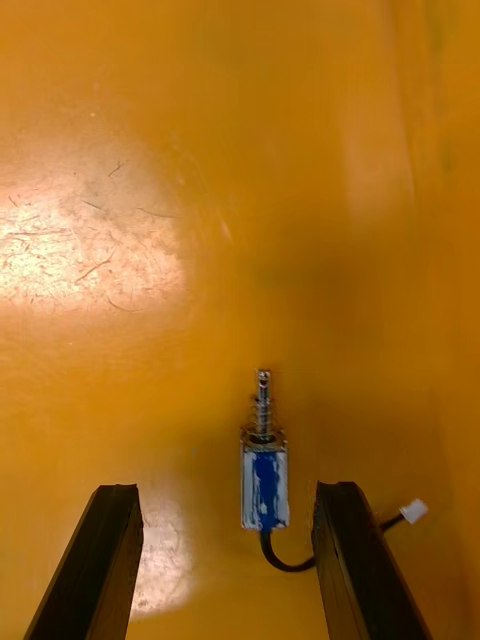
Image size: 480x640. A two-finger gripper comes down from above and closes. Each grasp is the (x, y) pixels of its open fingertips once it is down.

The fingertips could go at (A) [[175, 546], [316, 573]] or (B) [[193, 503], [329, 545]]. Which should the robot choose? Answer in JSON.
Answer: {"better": "B", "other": "slips"}

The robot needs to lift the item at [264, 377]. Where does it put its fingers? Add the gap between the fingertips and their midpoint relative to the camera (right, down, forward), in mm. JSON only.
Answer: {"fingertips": [[206, 488], [312, 472]], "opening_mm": 38, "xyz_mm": [10, 60, 137]}

